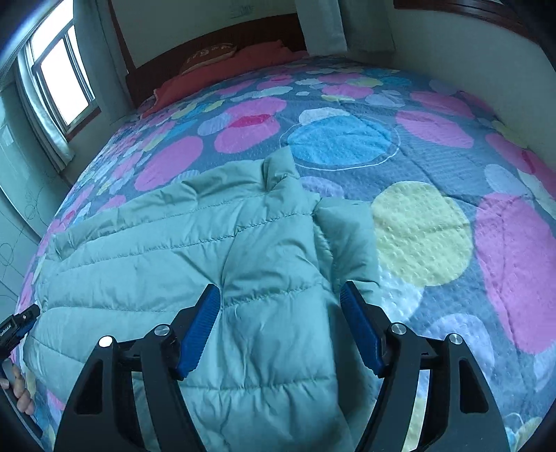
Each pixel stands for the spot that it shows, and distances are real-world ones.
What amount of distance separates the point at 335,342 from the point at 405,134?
273 mm

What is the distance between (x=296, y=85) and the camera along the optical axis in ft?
1.553

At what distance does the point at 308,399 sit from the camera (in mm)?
87

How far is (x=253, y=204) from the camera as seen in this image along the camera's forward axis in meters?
0.170

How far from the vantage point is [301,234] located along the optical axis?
14.3cm

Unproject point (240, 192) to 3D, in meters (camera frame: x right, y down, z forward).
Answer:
(-0.038, -0.038, 0.192)

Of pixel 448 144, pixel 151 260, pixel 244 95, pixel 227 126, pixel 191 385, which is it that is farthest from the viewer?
pixel 244 95

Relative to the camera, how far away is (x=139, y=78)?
40.00 inches

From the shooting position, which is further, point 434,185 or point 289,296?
point 434,185

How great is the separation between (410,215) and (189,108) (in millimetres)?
759

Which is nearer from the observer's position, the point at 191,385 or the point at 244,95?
the point at 191,385

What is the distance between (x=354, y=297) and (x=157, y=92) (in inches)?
65.61

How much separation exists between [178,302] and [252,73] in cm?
107.2

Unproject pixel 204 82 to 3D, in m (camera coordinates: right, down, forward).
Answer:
(-0.419, -0.824, 0.889)

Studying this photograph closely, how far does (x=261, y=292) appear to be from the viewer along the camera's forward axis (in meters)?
0.127

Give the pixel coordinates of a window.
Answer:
[58,80]

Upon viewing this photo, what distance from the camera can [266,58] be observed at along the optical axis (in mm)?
887

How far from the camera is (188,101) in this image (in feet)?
2.418
